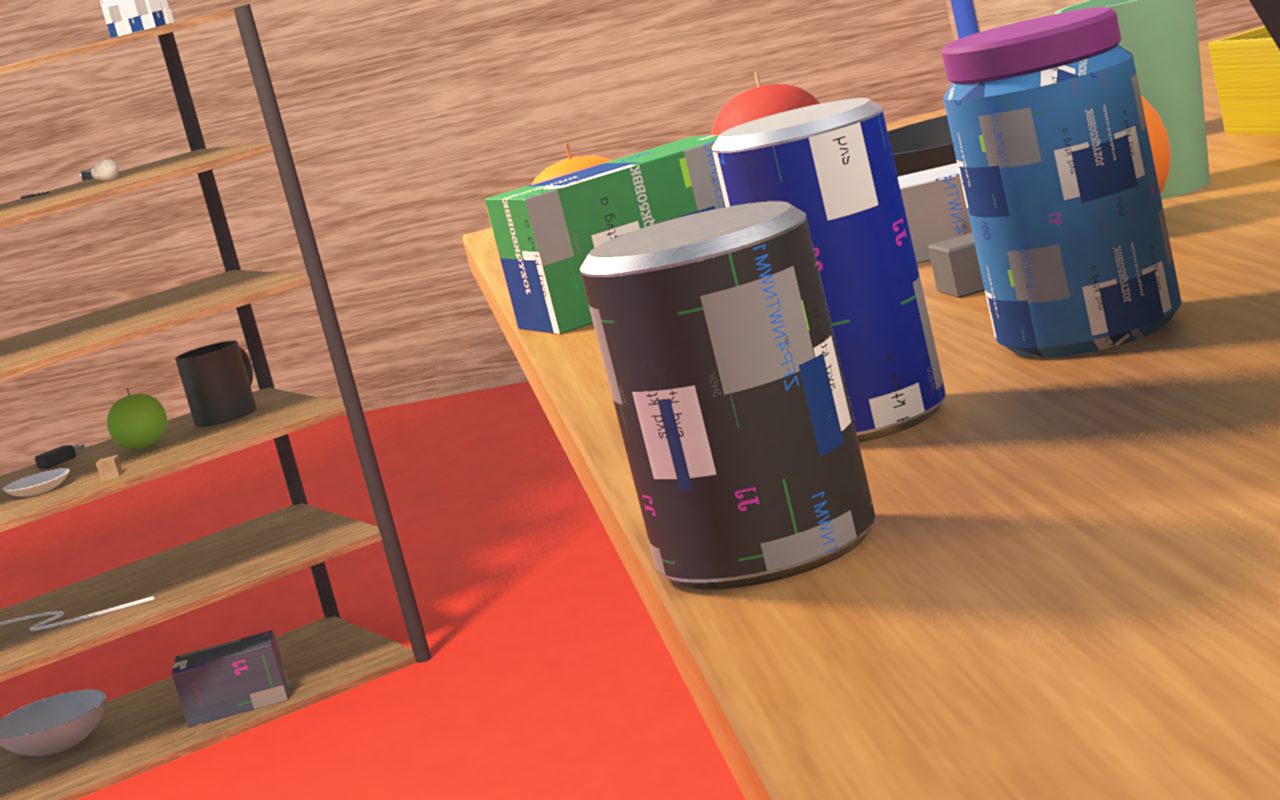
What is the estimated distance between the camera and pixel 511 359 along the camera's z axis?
4404 mm

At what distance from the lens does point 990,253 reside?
0.913m

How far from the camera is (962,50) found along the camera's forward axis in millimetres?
893

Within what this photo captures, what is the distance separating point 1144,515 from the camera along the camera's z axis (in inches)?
26.99

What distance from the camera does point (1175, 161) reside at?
1189 mm

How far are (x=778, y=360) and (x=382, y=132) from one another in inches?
146.59

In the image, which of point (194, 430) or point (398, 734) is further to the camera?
point (194, 430)

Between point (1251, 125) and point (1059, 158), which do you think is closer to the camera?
point (1059, 158)

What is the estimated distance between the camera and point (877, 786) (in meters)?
0.536

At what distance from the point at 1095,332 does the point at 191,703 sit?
2.009 meters

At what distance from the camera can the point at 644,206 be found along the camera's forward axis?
1259mm

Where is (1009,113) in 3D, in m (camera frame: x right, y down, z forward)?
(0.144, -0.112, 0.883)

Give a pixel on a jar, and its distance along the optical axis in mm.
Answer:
(1060, 184), 884 mm

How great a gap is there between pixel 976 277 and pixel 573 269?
0.854ft

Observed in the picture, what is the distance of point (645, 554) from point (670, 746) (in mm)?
1559

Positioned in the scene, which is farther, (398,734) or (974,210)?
(398,734)

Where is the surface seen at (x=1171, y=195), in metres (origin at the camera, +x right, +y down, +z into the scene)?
(0.280, -0.108, 1.194)

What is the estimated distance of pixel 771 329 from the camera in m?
0.696
